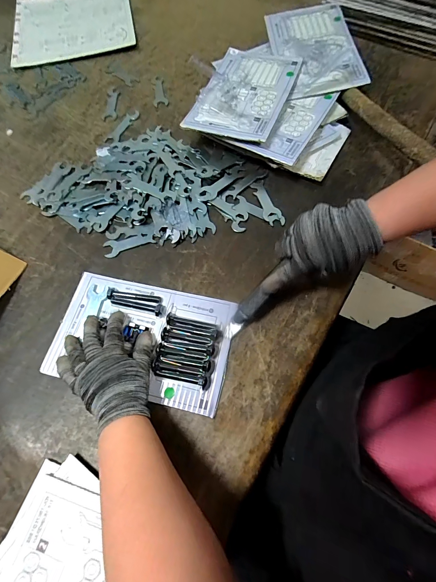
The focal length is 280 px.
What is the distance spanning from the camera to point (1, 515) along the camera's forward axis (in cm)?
30.8

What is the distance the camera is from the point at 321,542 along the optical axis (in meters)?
0.170

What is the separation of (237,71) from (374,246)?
427mm

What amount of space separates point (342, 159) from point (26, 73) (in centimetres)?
70.1

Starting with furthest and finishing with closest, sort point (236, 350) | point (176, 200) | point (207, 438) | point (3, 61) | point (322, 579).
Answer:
point (3, 61) → point (176, 200) → point (236, 350) → point (207, 438) → point (322, 579)

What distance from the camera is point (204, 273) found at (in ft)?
1.355

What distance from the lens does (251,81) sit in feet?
1.650

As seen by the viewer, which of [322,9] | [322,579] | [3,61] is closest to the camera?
[322,579]

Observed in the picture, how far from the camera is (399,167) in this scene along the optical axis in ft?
1.546

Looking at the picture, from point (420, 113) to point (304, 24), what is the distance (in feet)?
0.976

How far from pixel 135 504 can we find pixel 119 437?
6.2 cm

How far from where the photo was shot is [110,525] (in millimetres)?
214

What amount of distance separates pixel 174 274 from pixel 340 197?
0.989 feet

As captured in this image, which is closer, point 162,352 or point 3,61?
point 162,352

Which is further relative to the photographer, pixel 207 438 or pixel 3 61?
pixel 3 61

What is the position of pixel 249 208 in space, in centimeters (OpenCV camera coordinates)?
(5.1, -13.3, 44.8)

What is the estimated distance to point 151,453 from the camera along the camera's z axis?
0.856 feet

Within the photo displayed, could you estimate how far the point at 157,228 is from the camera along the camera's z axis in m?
0.437

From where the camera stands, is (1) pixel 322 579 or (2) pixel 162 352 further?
(2) pixel 162 352

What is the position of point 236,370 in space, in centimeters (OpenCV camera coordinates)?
(2.3, 10.3, 35.8)

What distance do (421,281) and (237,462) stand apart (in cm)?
108.3

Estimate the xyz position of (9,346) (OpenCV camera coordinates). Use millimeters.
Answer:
(-290, 77, 384)

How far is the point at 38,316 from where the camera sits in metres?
0.400
